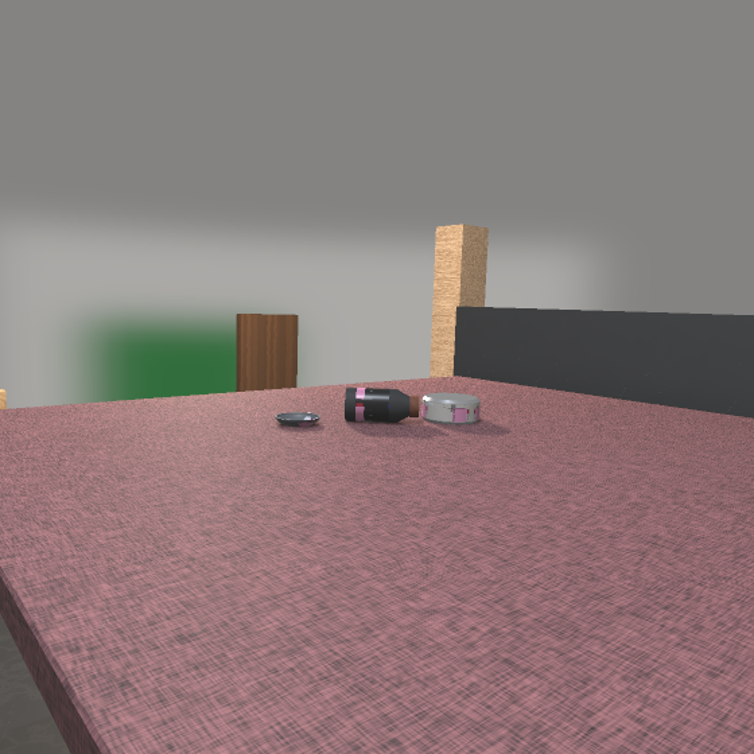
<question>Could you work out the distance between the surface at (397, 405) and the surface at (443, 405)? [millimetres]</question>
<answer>69 millimeters</answer>
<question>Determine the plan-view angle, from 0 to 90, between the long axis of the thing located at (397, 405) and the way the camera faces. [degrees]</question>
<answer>88°</answer>
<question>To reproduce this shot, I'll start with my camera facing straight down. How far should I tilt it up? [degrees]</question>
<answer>83°</answer>
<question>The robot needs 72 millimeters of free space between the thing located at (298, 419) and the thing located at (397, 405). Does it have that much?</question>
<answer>no</answer>
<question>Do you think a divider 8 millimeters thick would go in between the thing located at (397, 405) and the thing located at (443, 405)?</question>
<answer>yes</answer>
